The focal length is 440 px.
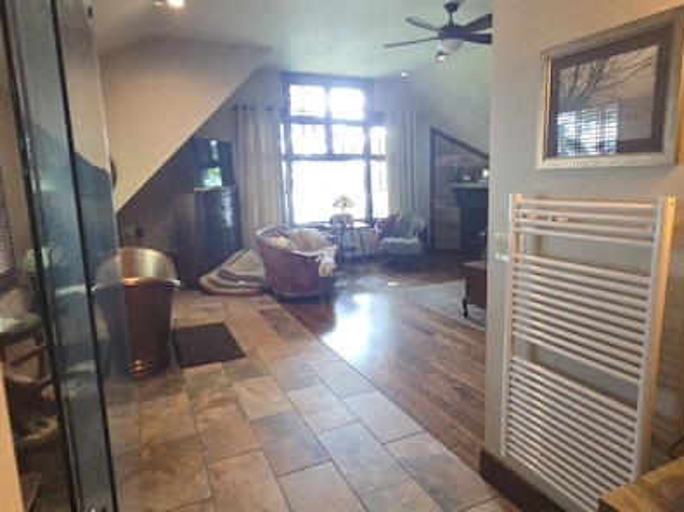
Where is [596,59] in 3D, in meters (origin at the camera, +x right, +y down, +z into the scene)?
(0.82, -0.63, 1.38)

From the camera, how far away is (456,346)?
3.76m

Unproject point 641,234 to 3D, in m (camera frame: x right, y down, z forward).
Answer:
(0.87, -0.06, 1.24)

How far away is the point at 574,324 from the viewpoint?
1.50 m

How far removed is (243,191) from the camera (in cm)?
696

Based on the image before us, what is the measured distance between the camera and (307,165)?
7.63 metres

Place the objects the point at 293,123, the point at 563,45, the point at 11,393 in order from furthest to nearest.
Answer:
the point at 293,123
the point at 563,45
the point at 11,393

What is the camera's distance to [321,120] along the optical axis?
7580mm

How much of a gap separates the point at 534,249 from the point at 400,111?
691 centimetres

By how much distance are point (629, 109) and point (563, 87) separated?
0.85 ft

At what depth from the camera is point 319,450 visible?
2.36 m

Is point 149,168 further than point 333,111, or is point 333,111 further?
point 333,111

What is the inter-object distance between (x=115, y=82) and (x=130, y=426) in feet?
13.2

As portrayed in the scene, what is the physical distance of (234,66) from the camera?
5.29 meters

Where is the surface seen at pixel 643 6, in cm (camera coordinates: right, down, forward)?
(88, -73, 124)

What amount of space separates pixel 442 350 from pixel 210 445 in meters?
2.02

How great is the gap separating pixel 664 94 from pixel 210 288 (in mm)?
5375

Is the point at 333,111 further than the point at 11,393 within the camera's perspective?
Yes

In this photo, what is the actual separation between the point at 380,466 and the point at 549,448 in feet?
2.89

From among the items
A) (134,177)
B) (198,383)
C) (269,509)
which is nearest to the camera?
(269,509)

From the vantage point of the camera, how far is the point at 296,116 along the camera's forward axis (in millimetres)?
7351

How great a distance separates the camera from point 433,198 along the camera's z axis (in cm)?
857

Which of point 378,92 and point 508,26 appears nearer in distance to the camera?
point 508,26
